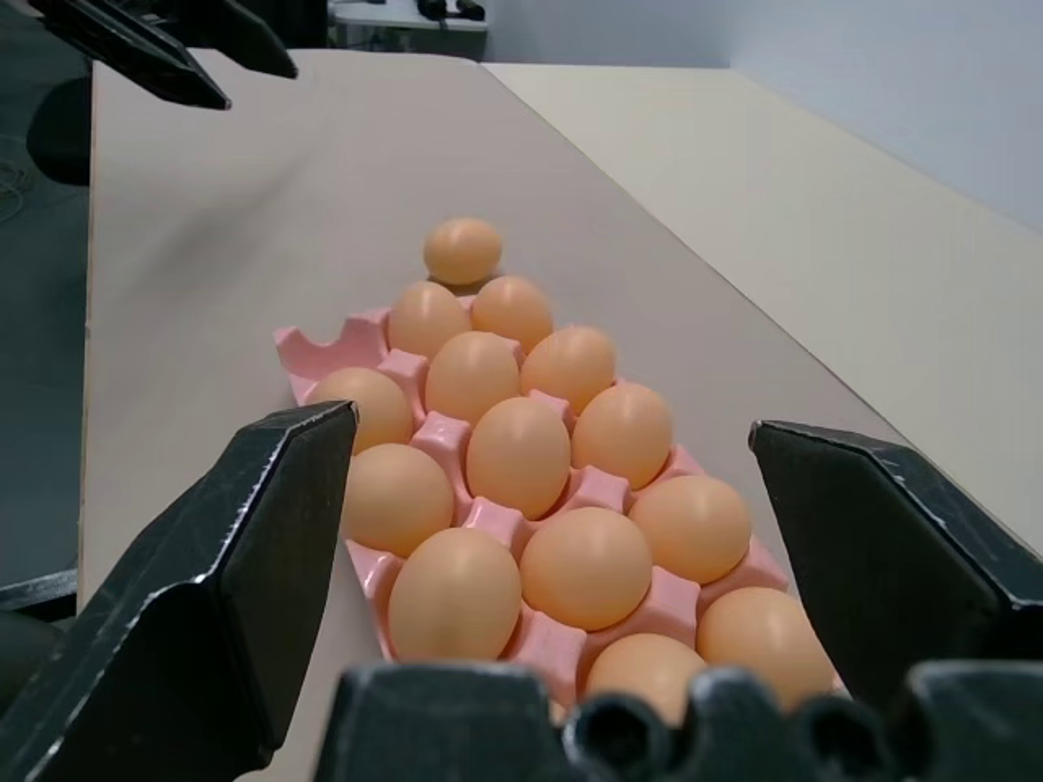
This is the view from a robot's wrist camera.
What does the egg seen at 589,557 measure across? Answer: about 3.9 cm
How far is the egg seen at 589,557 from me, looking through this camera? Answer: about 19.8 cm
